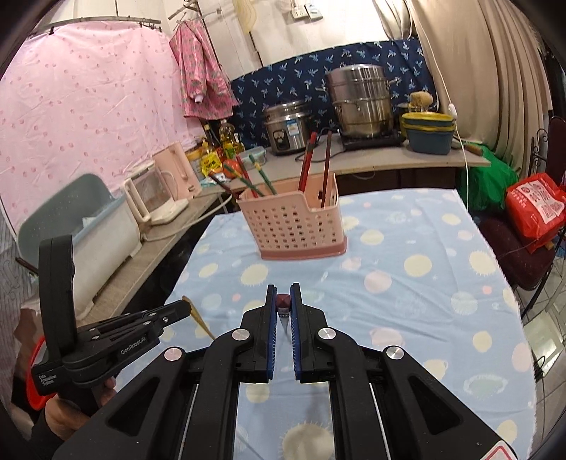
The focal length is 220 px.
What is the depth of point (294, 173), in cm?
78.8
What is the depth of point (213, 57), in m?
0.901
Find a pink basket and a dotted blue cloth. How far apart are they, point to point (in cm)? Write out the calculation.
Pink basket: pixel (289, 225), depth ≈ 40.6 cm
Dotted blue cloth: pixel (417, 280), depth ≈ 30.5 cm
Gap in the image plane ≈ 22.6 cm
Depth gap = 40.6 - 30.5 = 10.1 cm
Straight-line distance = √(gap in the image plane² + depth gap²) = √(22.6² + 10.1²) = 24.8 cm
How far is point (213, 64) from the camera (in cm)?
91.5
